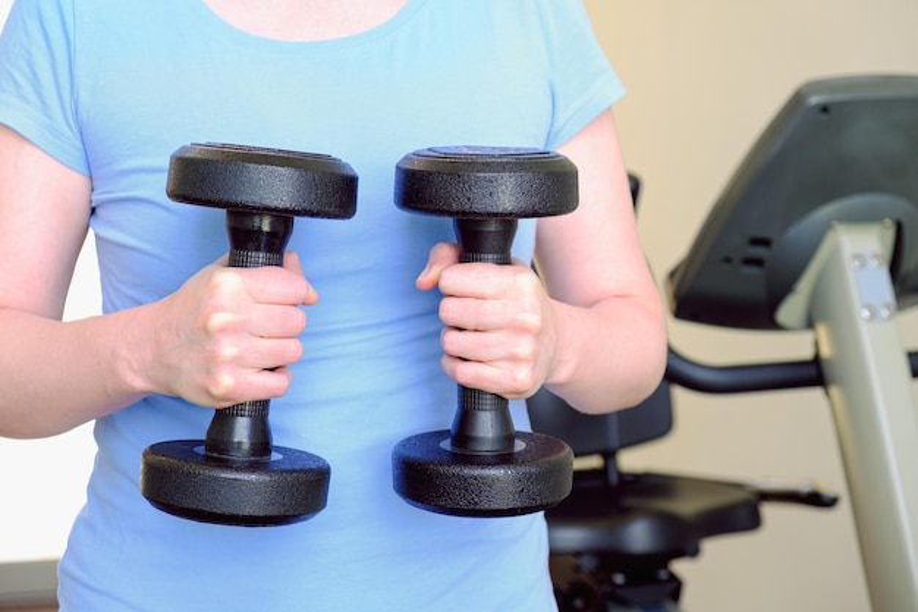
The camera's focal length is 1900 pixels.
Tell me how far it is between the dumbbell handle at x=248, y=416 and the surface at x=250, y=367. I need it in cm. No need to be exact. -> 4 centimetres.
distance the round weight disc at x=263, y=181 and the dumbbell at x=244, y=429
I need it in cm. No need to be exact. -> 14 centimetres.
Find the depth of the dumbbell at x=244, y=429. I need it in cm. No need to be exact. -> 106 centimetres.
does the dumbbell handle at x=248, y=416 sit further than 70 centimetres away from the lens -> Yes.
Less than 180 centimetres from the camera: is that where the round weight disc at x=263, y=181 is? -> Yes.
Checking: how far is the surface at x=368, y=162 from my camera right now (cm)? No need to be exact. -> 116 centimetres.
